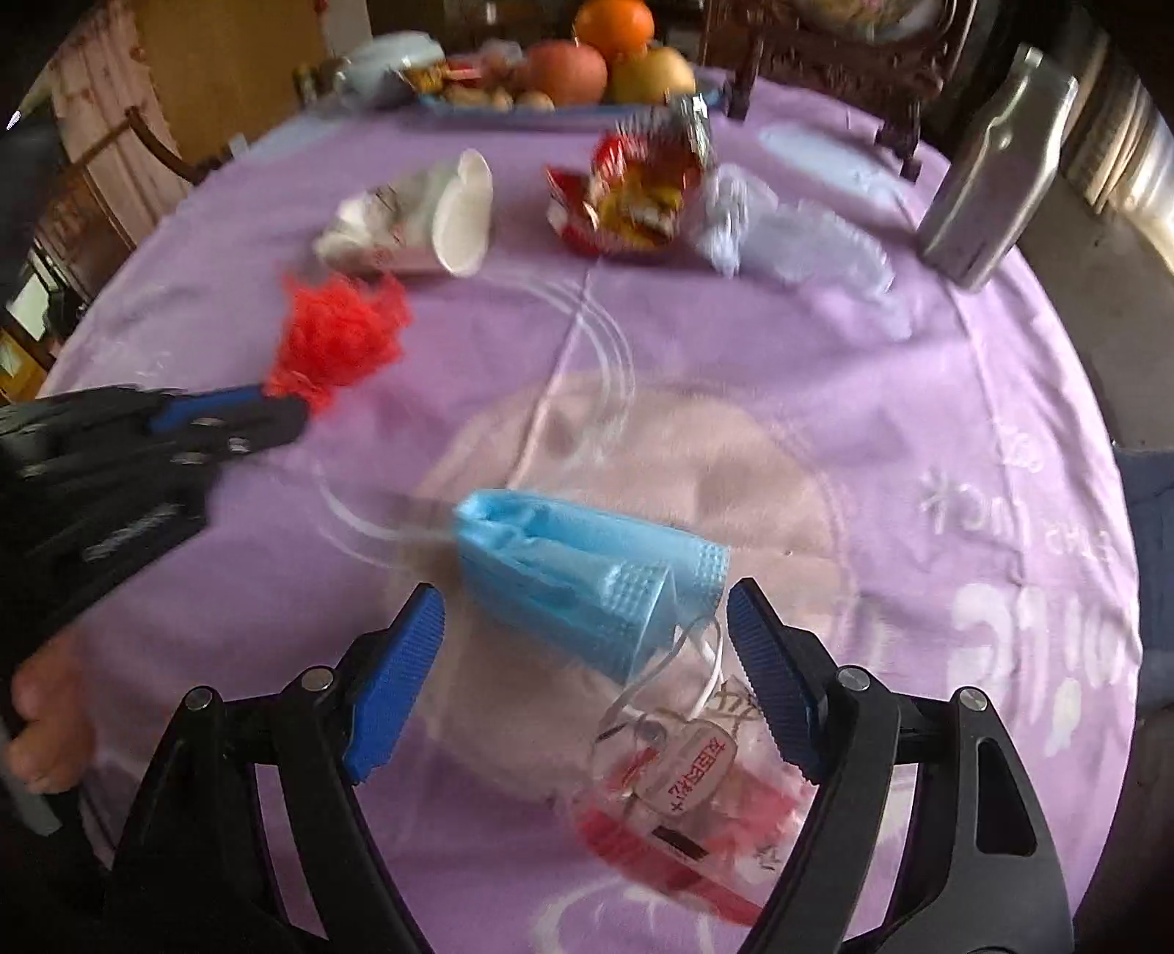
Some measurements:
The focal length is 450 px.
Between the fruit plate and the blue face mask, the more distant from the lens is the fruit plate.
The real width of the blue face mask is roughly 38 millimeters.
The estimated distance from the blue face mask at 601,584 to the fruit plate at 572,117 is 358 millimeters.
